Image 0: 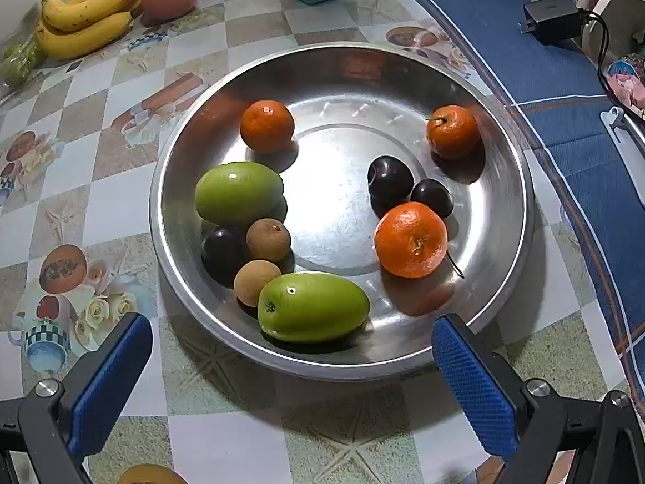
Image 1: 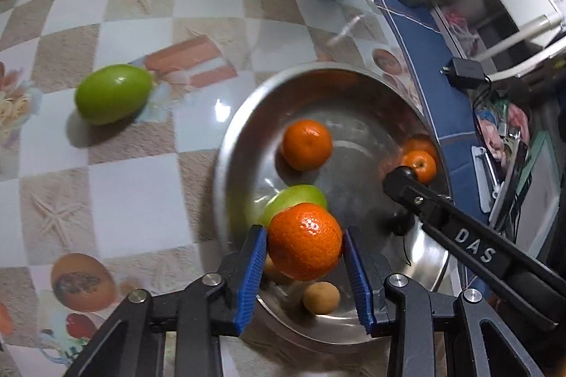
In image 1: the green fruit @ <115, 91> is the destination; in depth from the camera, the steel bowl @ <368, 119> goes closer
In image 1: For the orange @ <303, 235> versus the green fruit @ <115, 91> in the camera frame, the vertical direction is down.
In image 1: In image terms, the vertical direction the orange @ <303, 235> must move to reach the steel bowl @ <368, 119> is up.
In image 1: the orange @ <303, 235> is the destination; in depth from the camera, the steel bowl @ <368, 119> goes closer
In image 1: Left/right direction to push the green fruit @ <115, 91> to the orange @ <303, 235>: right.
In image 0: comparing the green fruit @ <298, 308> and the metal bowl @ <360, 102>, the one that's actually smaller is the green fruit.
